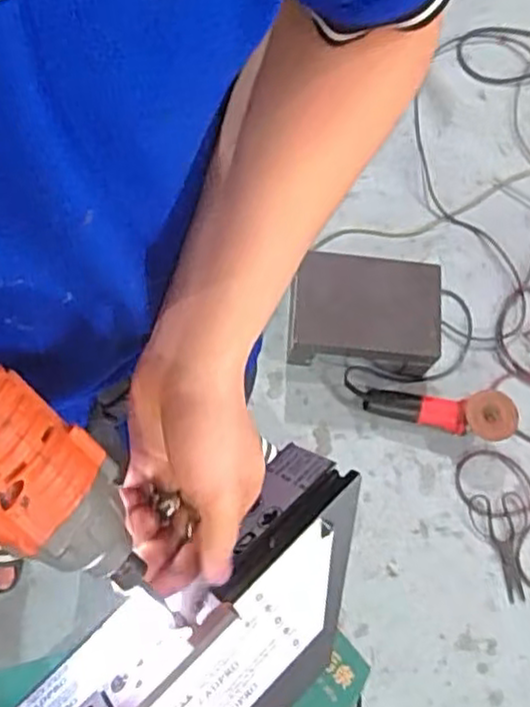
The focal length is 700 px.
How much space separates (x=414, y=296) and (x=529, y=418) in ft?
1.131

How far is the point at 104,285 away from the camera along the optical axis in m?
0.357

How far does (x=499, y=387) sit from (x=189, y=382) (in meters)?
1.243

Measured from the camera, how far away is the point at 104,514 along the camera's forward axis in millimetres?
339

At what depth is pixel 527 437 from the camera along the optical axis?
1.446m

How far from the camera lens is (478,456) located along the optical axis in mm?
1423

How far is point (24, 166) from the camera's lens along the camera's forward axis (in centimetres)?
27.6

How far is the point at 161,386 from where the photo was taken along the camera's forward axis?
37.0 centimetres

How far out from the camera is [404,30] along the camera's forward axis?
373 millimetres

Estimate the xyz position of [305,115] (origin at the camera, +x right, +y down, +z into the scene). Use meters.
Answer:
(0.020, -0.122, 0.371)

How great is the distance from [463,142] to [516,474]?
2.593ft

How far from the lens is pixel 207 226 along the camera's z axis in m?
0.385

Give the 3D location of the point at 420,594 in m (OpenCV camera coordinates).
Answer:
(0.294, 0.463, 1.331)

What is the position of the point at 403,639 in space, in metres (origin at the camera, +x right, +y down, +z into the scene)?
(0.256, 0.536, 1.295)

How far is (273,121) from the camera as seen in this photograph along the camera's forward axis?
377 mm
